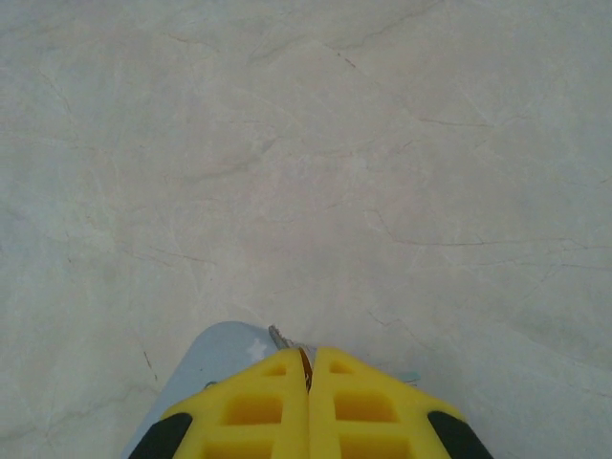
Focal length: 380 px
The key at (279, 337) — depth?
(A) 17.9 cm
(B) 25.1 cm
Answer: (A) 17.9 cm
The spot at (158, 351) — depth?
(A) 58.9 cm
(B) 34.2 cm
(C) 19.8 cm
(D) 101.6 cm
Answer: (C) 19.8 cm
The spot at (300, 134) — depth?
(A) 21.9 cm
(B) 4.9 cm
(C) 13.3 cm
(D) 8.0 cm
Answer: (A) 21.9 cm
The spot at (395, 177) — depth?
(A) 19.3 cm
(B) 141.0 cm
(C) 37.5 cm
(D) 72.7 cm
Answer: (A) 19.3 cm
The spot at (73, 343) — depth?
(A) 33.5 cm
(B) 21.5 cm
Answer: (B) 21.5 cm
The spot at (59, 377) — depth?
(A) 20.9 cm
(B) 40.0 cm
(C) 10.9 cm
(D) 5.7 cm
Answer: (A) 20.9 cm
